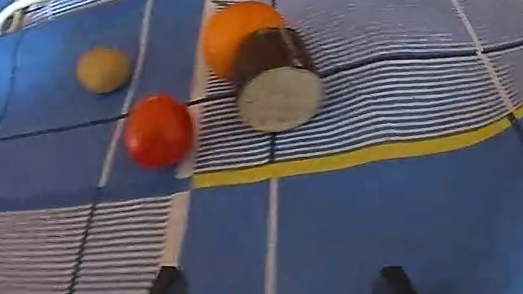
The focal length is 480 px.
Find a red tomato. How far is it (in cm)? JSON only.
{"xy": [158, 129], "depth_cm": 18.7}
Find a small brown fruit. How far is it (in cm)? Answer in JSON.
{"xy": [104, 69], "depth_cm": 23.5}
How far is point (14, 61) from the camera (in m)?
0.278
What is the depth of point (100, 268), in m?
0.172
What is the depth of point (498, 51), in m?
0.194
